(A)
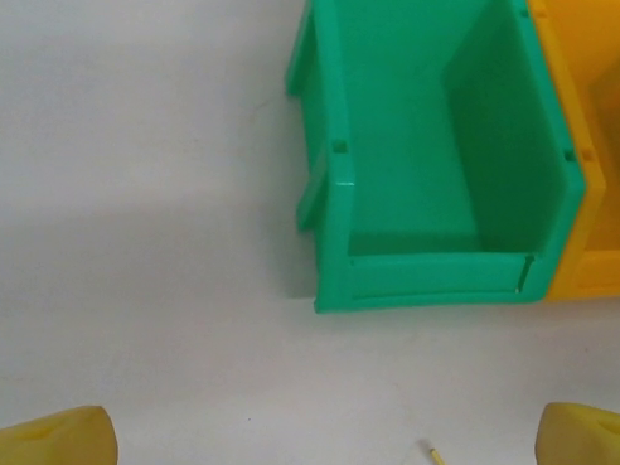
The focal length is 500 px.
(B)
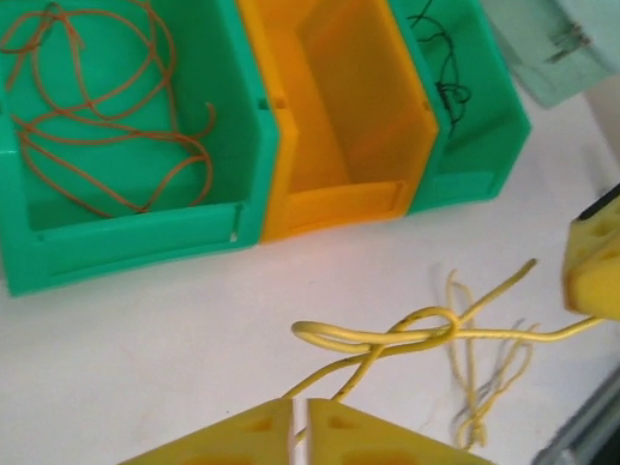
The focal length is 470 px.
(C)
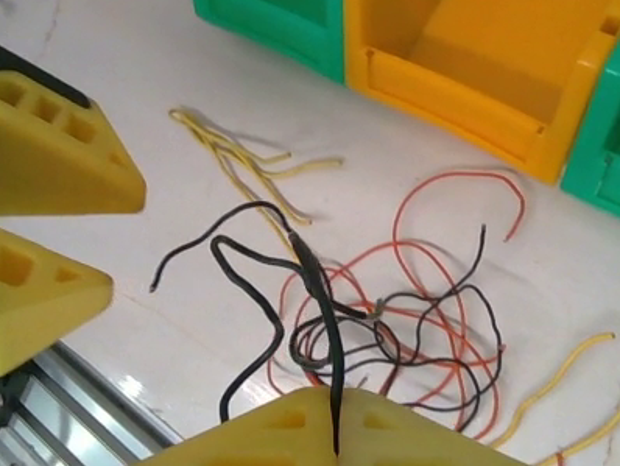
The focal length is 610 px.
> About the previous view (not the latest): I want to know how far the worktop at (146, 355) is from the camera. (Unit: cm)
23.4
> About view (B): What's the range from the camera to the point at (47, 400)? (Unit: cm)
20.3
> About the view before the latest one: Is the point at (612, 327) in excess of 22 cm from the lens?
yes
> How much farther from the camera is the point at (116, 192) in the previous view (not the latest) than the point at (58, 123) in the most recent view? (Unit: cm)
5.1
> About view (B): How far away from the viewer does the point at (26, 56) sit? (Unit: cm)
24.3
